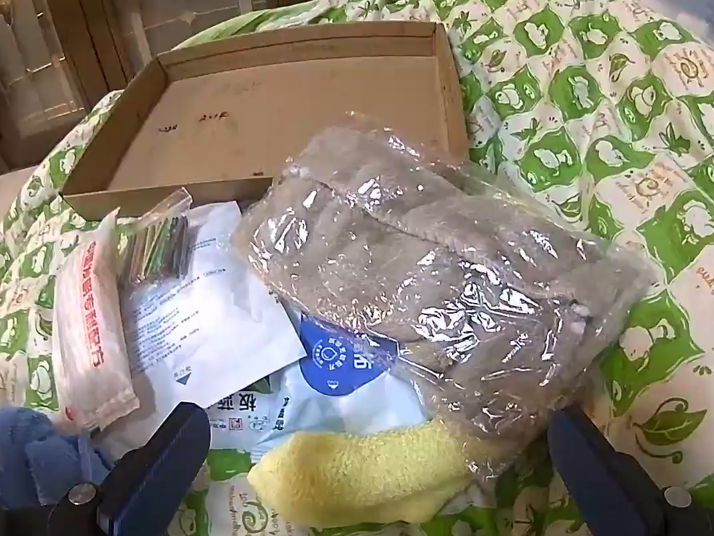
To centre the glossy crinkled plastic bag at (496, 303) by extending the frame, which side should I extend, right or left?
right

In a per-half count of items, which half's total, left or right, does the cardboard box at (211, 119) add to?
left

